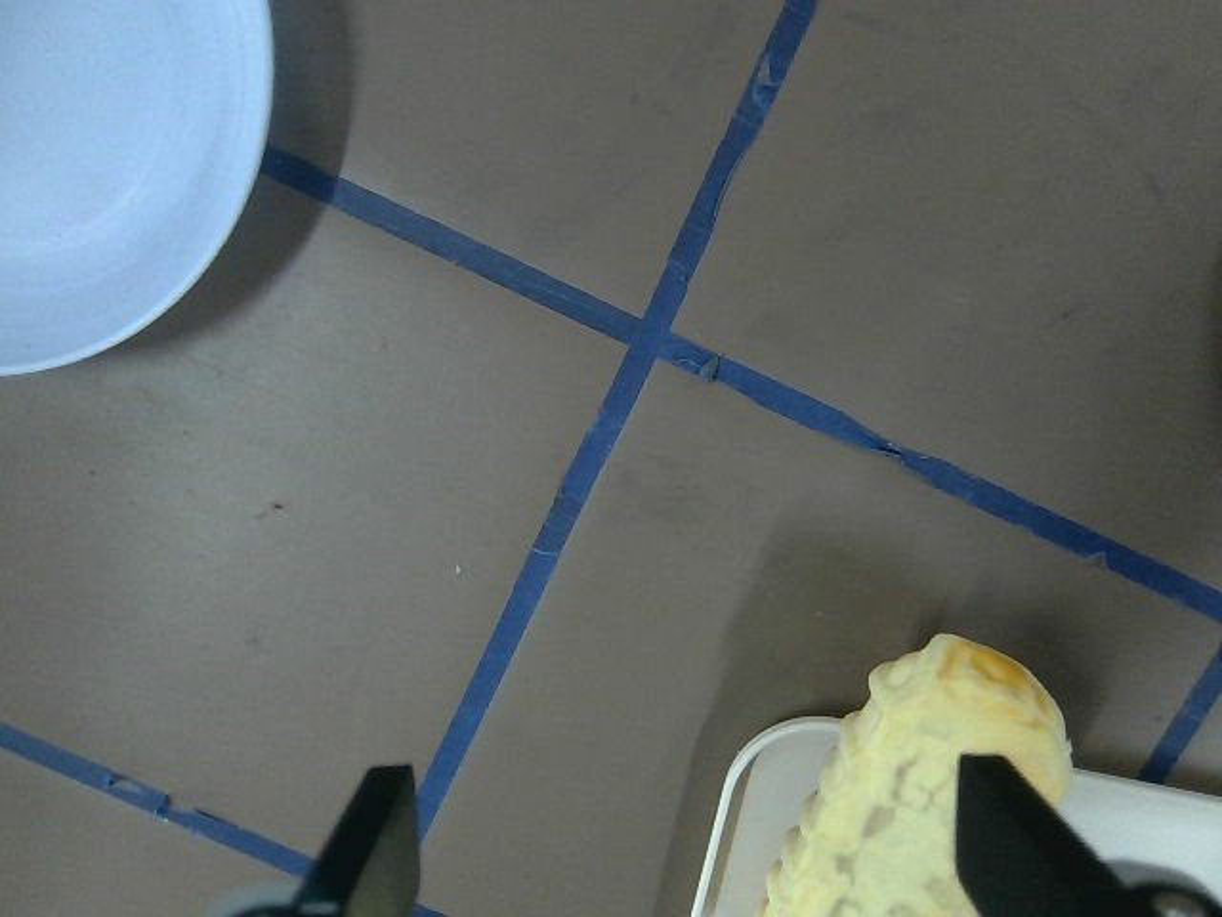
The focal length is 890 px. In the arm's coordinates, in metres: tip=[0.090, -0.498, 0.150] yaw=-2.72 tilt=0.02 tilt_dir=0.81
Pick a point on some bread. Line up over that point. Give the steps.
Bread: at (871, 845)
Where the gripper would land: (657, 569)
Gap right in the picture: about 0.064 m
Gap up in the picture: about -0.078 m
Picture right, in the arm's axes = (cos(yaw), sin(yaw)) = (cos(-2.72), sin(-2.72)) = (-0.912, -0.409)
Picture up, in the arm's axes = (-sin(yaw), cos(yaw)) = (0.409, -0.912)
Move = gap right * picture right + gap up * picture up = 0.064 * (-0.912, -0.409) + (-0.078) * (0.409, -0.912) = (-0.090, 0.045) m
Goal = tip + move = (0.090, -0.498) + (-0.090, 0.045) = (0.000, -0.453) m
Length of the move = sqrt((-0.090)^2 + 0.045^2) = 0.101 m
Lined up to begin with (within 0.02 m)? 0.101 >= 0.02, so no
